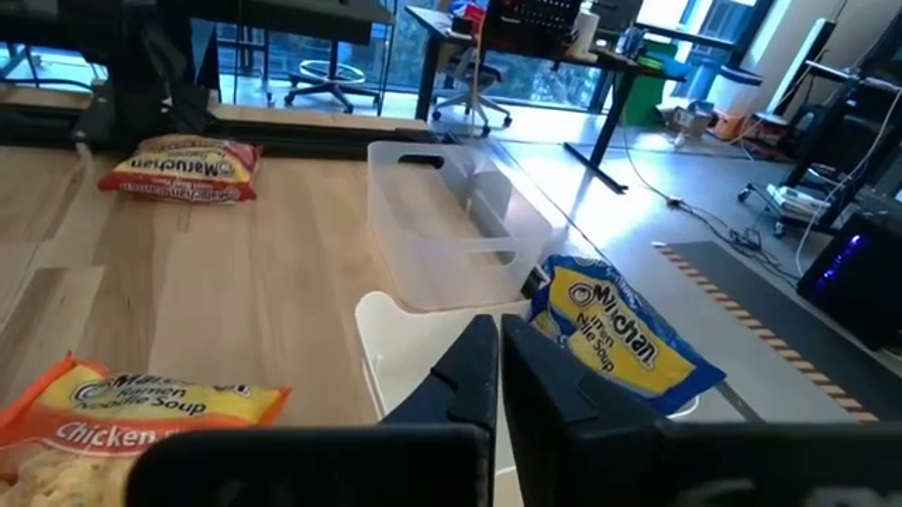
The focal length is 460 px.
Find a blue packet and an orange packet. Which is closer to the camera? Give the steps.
Blue packet: at (612, 331), depth ≈ 29.9 cm
Orange packet: at (134, 409), depth ≈ 23.6 cm
Depths: 23.6 < 29.9
Closer: orange packet
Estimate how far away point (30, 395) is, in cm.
25.1
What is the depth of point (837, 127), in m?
3.273
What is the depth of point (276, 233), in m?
0.464
